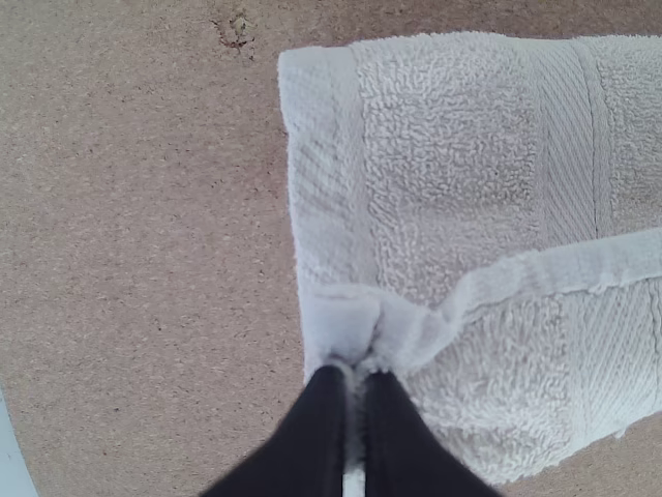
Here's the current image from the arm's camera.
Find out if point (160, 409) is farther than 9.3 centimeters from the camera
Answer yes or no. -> yes
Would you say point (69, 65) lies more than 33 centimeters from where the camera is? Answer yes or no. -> no
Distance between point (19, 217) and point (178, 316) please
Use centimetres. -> roughly 8 centimeters
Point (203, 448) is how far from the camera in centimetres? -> roughly 19 centimeters
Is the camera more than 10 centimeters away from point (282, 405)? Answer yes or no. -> yes
